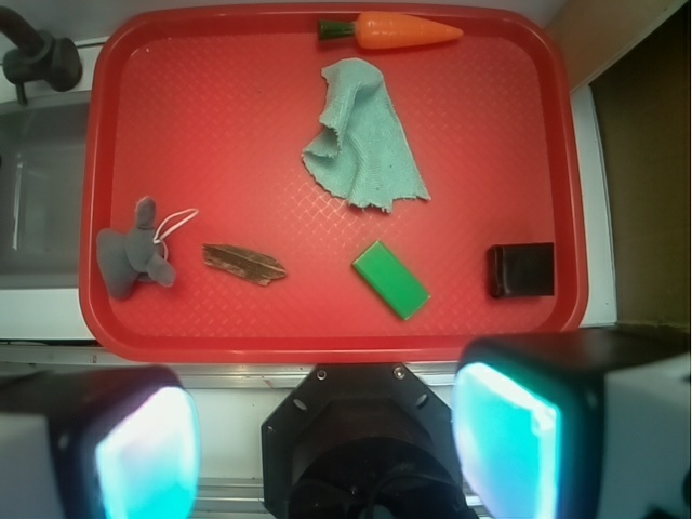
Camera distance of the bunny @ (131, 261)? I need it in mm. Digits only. 252
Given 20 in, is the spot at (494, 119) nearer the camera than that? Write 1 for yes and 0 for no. 1
